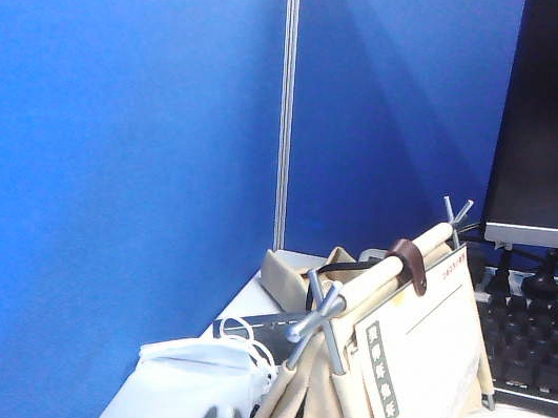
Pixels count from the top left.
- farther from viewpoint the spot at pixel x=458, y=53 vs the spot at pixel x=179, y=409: The spot at pixel x=458, y=53.
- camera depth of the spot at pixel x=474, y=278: 528 mm.
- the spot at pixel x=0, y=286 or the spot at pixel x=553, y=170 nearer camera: The spot at pixel x=0, y=286.
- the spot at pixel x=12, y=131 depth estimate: 226 mm.
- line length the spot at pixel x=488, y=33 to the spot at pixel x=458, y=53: 35 mm.
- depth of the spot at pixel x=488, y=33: 541 mm.
